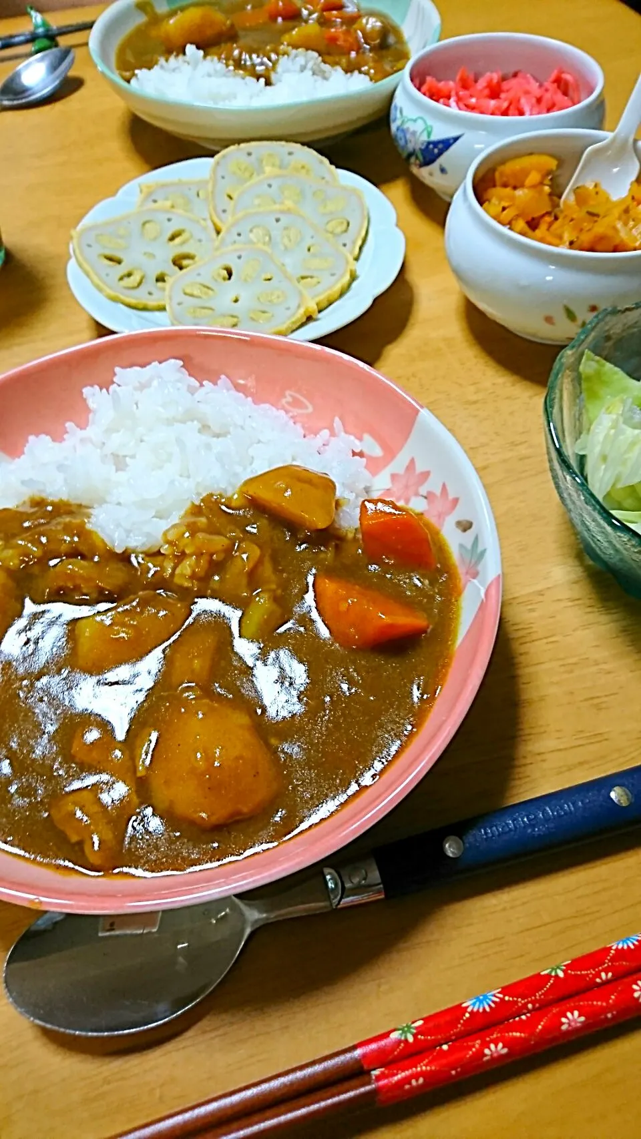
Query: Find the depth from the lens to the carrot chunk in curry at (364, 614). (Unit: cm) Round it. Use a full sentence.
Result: The depth of the carrot chunk in curry at (364, 614) is 38cm.
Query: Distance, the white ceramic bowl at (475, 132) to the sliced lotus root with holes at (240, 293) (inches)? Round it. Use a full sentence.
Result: The straight-line distance between the white ceramic bowl at (475, 132) and the sliced lotus root with holes at (240, 293) is 6in.
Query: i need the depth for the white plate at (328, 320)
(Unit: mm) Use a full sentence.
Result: The camera sees the white plate at (328, 320) at a depth of 484mm.
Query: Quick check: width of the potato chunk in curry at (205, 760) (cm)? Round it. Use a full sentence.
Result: To fit around the potato chunk in curry at (205, 760), the fingers should spread 4cm.
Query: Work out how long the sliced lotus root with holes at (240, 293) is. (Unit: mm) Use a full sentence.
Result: Physically, the sliced lotus root with holes at (240, 293) is about 69mm in length.
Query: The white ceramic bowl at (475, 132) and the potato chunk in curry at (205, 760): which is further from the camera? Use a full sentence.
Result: From the camera's viewpoint, the farther of the white ceramic bowl at (475, 132) and the potato chunk in curry at (205, 760) is the white ceramic bowl.
